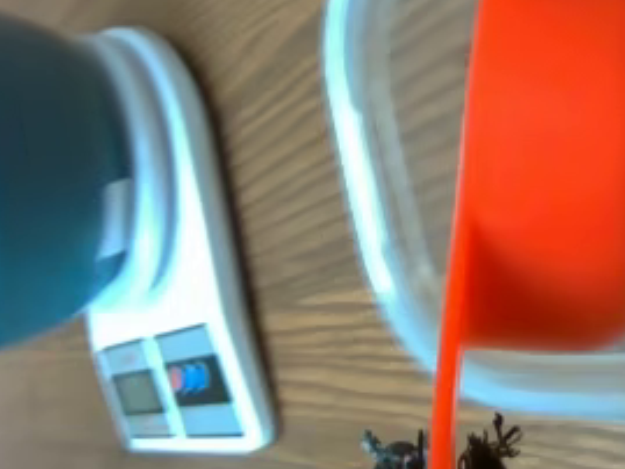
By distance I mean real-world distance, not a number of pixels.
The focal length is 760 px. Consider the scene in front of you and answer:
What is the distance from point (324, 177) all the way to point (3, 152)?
0.121m

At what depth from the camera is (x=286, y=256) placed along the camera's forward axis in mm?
340

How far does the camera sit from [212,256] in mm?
355

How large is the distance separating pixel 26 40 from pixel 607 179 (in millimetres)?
307

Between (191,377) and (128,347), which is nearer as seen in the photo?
(191,377)

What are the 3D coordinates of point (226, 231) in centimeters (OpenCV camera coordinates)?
(-3.8, -0.2, 36.2)

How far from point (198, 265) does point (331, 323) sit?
0.243 feet

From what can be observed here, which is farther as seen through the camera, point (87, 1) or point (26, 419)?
point (26, 419)

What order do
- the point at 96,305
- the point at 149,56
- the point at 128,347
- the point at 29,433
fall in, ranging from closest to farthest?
the point at 149,56, the point at 96,305, the point at 128,347, the point at 29,433

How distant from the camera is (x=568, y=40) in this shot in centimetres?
9.4

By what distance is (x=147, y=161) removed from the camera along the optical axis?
1.168ft

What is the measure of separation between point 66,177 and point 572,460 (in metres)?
0.228

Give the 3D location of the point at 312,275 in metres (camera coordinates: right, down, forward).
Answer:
(0.001, 0.017, 0.326)

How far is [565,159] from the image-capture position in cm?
9.3

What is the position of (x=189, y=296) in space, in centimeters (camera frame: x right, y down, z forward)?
(-5.5, 2.8, 36.8)

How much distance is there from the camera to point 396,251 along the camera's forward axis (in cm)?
17.3

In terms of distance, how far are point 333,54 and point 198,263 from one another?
19.9 centimetres

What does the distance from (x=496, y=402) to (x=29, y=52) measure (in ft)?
0.875

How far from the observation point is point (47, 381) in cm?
63.0

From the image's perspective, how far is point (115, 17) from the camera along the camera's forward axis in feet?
1.510

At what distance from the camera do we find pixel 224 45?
364mm

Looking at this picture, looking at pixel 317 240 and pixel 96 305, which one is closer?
pixel 317 240

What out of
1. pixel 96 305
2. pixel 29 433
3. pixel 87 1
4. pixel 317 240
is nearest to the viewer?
pixel 317 240
